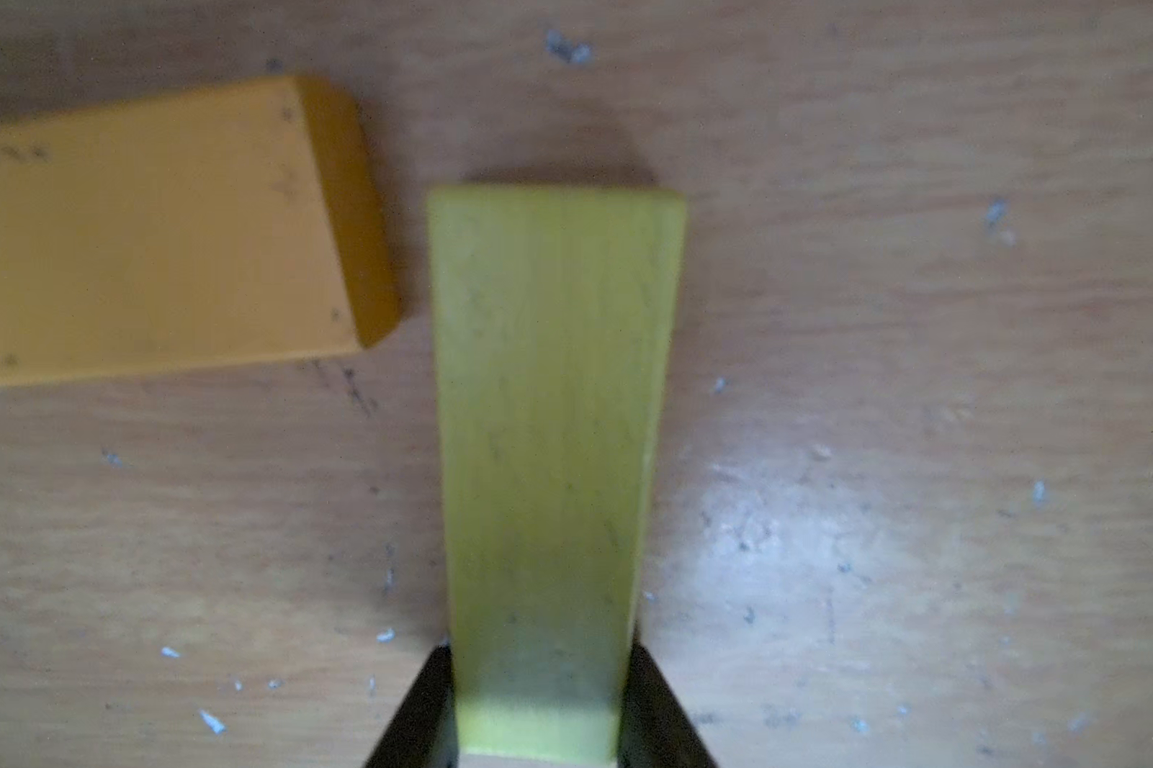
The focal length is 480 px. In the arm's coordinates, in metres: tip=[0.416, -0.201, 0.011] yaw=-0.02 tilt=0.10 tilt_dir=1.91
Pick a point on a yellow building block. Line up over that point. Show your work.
Yellow building block: pixel (545, 617)
Where the gripper would land: (531, 671)
Gap right in the picture ~ 0.004 m
Gap up in the picture ~ 0.024 m
Picture right, in the arm's axes = (cos(yaw), sin(yaw)) = (cos(-0.02), sin(-0.02)) = (1.000, -0.020)
Picture up, in the arm's axes = (-sin(yaw), cos(yaw)) = (0.020, 1.000)
Move = gap right * picture right + gap up * picture up = 0.004 * (1.000, -0.020) + 0.024 * (0.020, 1.000) = (0.004, 0.024) m
Target = tip + move = (0.416, -0.201) + (0.004, 0.024) = (0.420, -0.177) m
Distance to move = sqrt(0.004**2 + 0.024**2) = 0.024 m
Lined up already (within 0.02 m)? 0.024 >= 0.02, so no
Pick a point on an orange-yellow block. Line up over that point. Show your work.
Orange-yellow block: pixel (161, 234)
Where the gripper would land: (531, 671)
Gap right in the picture ~ -0.043 m
Gap up in the picture ~ 0.078 m
Picture right, in the arm's axes = (cos(yaw), sin(yaw)) = (cos(-0.02), sin(-0.02)) = (1.000, -0.020)
Picture up, in the arm's axes = (-sin(yaw), cos(yaw)) = (0.020, 1.000)
Move = gap right * picture right + gap up * picture up = -0.043 * (1.000, -0.020) + 0.078 * (0.020, 1.000) = (-0.041, 0.079) m
Target = tip + move = (0.416, -0.201) + (-0.041, 0.079) = (0.375, -0.122) m
Distance to move = sqrt((-0.041)**2 + 0.079**2) = 0.089 m
Lined up already (within 0.02 m)? 0.089 >= 0.02, so no
